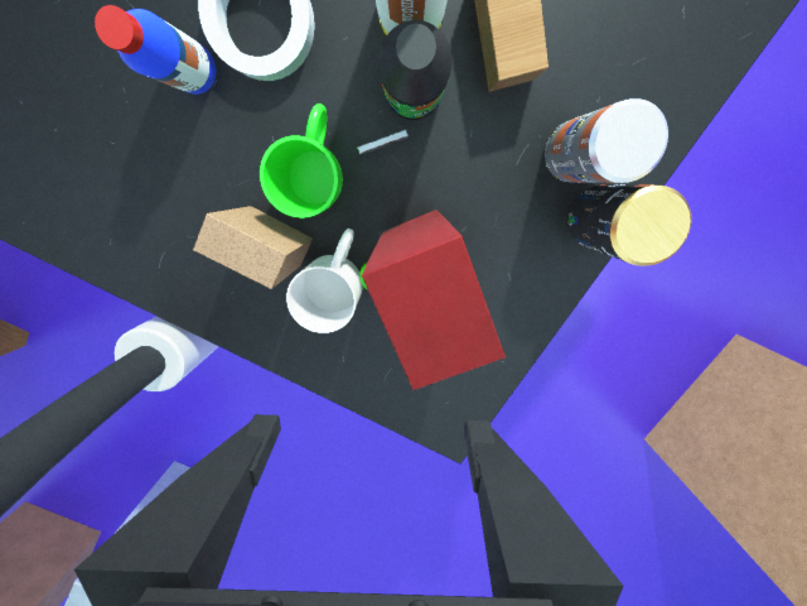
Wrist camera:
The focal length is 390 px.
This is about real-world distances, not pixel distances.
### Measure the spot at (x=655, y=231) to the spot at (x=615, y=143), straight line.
9.3 cm

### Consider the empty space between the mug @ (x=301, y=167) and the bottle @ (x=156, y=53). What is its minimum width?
10.5 cm

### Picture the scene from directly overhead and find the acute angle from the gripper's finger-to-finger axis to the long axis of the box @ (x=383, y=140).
20°

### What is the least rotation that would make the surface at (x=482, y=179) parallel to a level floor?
0°

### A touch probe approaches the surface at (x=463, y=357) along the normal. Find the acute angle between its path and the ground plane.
90°

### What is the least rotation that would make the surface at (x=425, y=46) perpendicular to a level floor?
90°

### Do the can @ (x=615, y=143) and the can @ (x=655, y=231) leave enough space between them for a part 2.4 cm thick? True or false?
false

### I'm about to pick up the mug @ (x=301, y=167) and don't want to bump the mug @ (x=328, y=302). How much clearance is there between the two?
3.0 cm

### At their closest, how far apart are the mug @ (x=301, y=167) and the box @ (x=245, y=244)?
2.6 cm

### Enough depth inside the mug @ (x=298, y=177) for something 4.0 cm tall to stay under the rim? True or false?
true

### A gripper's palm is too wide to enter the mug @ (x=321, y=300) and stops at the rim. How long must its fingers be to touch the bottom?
6.9 cm

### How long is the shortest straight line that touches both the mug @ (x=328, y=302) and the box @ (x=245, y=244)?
0.8 cm

